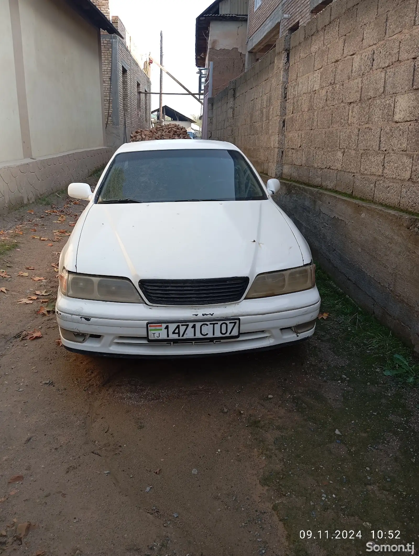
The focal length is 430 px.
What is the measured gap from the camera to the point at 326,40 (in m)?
4.96

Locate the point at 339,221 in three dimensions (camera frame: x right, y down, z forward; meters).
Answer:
(1.33, -0.58, 4.38)

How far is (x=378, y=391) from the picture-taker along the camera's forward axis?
2.83 metres

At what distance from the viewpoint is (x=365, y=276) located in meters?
3.83

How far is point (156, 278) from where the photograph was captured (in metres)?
2.58

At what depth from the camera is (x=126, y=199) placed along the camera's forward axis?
139 inches

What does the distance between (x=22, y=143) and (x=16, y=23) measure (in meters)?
2.13

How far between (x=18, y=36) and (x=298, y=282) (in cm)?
798

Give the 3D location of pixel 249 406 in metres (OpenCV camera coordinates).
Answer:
(0.25, 0.80, 2.67)

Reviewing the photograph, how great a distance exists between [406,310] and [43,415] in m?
2.61

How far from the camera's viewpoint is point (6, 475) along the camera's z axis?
6.92 ft

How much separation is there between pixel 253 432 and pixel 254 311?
2.28 feet

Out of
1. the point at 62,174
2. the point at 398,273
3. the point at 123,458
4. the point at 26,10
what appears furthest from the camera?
the point at 62,174

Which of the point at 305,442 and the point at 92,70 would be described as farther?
the point at 92,70

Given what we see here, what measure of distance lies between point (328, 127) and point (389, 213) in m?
1.87

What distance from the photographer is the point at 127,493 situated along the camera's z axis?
2006 mm

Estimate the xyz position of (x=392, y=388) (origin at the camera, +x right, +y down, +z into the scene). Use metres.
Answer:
(1.22, 0.74, 2.85)

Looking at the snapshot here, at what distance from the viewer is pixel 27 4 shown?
839 cm

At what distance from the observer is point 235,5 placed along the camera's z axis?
19.3 meters

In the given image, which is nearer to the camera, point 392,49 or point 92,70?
point 392,49

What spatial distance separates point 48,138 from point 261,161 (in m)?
4.89

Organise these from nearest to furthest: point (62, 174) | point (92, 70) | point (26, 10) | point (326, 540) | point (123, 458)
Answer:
point (326, 540) < point (123, 458) < point (26, 10) < point (62, 174) < point (92, 70)

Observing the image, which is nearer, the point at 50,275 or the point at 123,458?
the point at 123,458
